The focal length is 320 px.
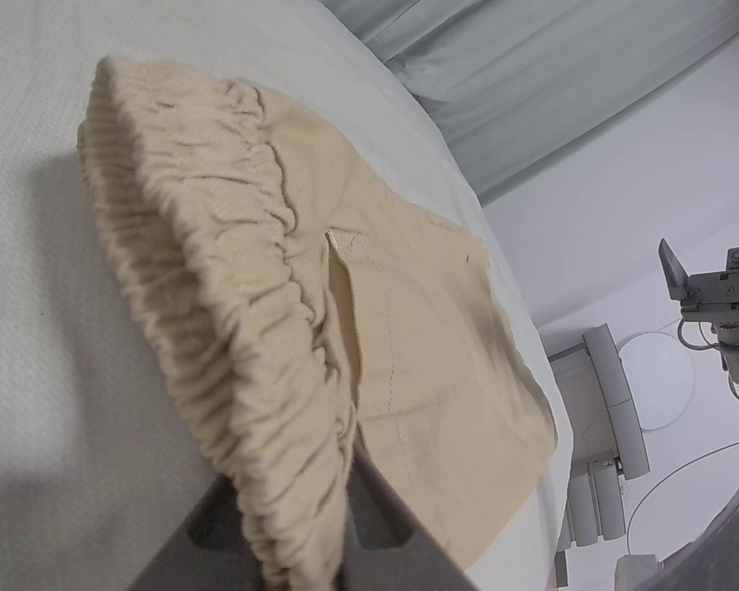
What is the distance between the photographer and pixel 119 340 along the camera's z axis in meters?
0.065

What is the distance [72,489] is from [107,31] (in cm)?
17.8

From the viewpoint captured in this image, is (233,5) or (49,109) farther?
(233,5)

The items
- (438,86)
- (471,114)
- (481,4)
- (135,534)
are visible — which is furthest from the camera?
(471,114)

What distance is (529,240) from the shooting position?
1.946 m

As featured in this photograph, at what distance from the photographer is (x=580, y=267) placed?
1.793 m

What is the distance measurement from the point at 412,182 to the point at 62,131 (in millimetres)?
342

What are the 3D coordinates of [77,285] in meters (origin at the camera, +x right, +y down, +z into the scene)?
(-0.072, -0.001, 0.059)

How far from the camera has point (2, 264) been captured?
4.3cm

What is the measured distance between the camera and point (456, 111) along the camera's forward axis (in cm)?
139.8

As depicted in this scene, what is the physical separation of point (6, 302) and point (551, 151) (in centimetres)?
227.9

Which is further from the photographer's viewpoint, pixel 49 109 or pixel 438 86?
pixel 438 86

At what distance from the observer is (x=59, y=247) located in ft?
0.187

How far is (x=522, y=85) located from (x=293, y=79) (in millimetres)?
1573

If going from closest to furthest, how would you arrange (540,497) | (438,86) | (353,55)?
(540,497)
(353,55)
(438,86)

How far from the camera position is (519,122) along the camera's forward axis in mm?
1522

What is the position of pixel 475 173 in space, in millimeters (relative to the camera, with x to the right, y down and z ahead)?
(651, -705, 1841)

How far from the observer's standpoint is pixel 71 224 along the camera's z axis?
2.40 inches

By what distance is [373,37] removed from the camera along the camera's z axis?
98.3 cm

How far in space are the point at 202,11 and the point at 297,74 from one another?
97 mm

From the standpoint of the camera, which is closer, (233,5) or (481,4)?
(233,5)

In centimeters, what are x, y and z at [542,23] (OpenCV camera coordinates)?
(79.1, -107.9, 101.7)

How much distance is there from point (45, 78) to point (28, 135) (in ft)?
0.100
